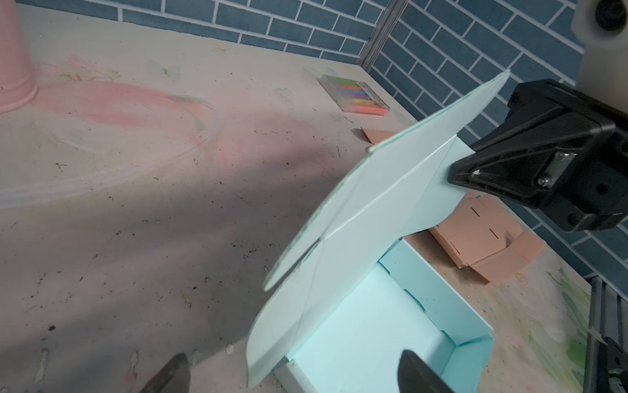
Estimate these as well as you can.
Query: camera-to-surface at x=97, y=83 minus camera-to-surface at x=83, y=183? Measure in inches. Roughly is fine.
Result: 3
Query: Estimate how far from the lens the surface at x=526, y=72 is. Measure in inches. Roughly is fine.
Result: 25
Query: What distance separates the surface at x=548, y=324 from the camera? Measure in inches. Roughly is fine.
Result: 16
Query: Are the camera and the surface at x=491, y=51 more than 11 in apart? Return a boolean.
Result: True
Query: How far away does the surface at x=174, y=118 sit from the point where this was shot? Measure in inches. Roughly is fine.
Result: 12
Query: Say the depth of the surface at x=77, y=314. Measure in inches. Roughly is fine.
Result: 6
